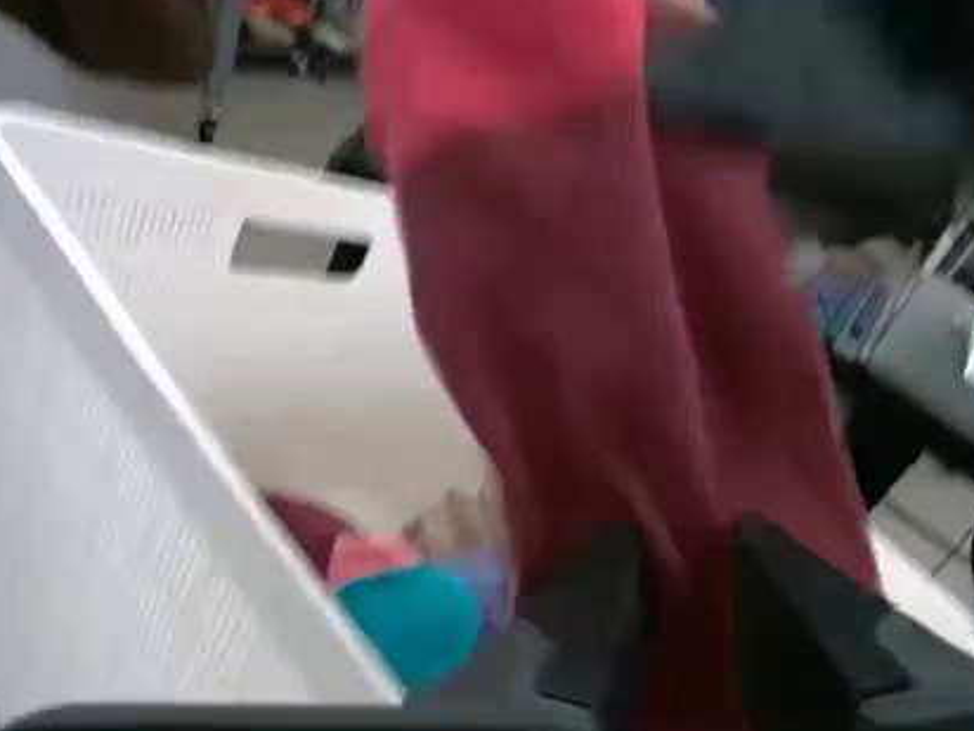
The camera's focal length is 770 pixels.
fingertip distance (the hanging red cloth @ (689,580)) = 1.1 cm
